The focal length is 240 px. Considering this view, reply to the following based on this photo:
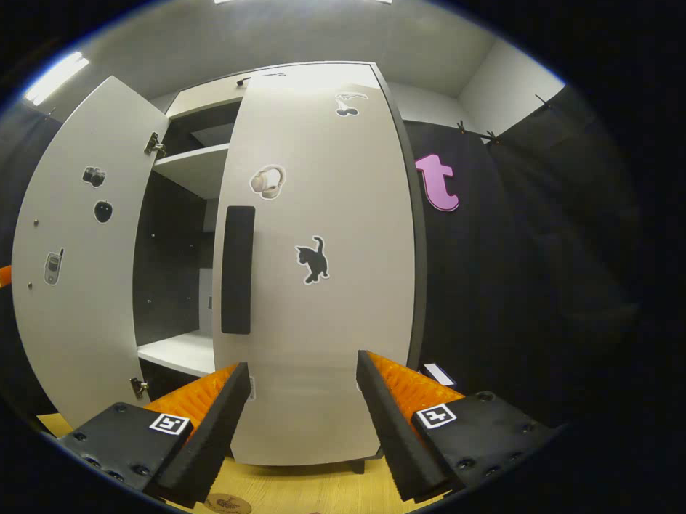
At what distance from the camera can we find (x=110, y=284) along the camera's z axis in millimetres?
251

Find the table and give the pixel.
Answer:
[301, 492]

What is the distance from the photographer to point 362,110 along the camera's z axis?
0.33 m

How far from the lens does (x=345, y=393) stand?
0.879 ft

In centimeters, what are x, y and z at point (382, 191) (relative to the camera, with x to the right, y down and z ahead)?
(5.7, -10.1, 30.6)

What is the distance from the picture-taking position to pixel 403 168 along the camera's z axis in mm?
313

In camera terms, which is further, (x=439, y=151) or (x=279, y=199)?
(x=439, y=151)

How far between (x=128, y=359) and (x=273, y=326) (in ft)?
1.16

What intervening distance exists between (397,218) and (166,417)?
0.32m

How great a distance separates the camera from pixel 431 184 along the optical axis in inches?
33.04

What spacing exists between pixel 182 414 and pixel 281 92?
53.1cm

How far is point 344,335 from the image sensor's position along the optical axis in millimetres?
277

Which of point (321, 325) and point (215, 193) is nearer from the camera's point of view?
point (321, 325)

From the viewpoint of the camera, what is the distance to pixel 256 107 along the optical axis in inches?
12.97

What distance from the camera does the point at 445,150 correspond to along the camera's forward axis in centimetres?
87.8

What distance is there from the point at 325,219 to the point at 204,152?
12.09 inches

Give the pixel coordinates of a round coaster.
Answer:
(227, 503)

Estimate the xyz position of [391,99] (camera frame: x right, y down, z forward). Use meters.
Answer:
(0.114, -0.341, 0.346)

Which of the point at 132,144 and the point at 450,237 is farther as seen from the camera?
the point at 450,237
